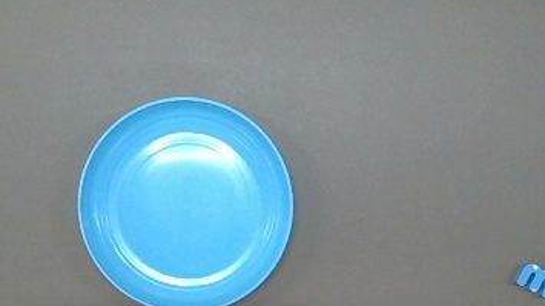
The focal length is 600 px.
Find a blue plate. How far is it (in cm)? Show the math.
Location: (184, 192)
Endpoints: (79, 205), (292, 205)
Size in the image = 292 - 79 = 213 px
Real size ~ 19.7 cm
Depth = focal length * real size / size in the image = 600 * 19.7 / 213 = 55.5 cm
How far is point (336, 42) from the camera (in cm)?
55.2
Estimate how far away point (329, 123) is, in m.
0.560
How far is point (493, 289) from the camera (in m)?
0.570
